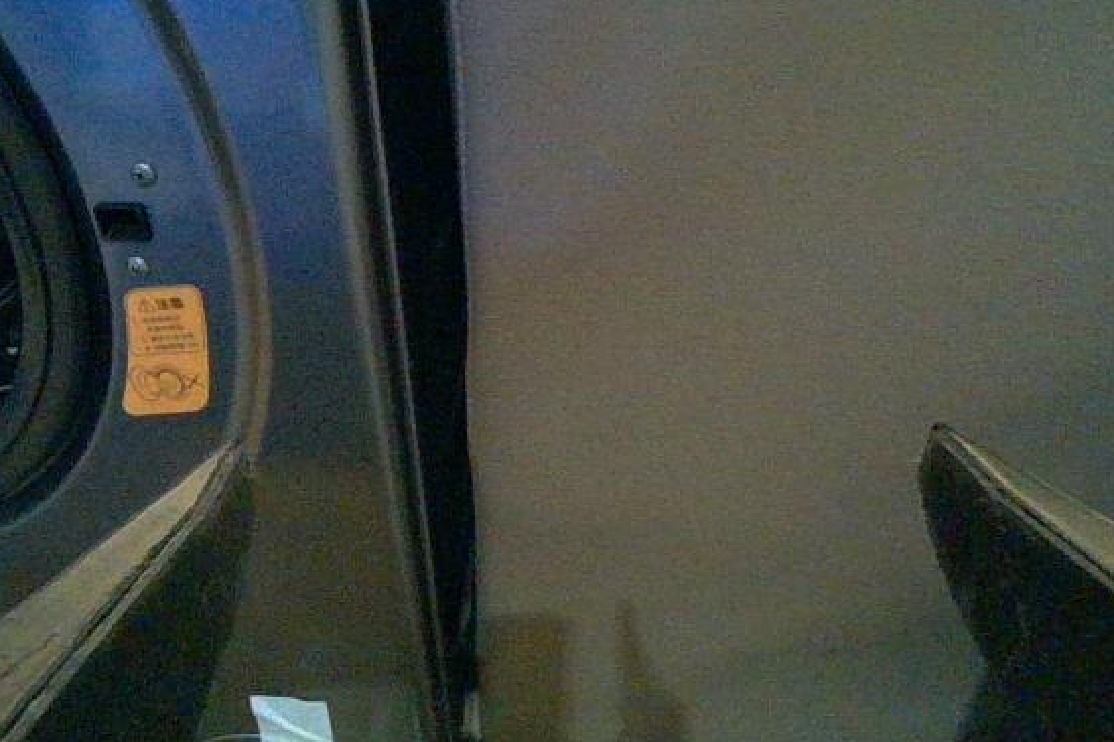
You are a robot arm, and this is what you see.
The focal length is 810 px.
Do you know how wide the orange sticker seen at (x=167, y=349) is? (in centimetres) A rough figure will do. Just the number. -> 3
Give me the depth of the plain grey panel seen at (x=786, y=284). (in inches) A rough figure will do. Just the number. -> 12
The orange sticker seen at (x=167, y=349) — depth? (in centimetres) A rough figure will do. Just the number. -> 31
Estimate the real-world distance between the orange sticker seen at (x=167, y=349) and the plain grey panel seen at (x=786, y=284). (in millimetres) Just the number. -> 238
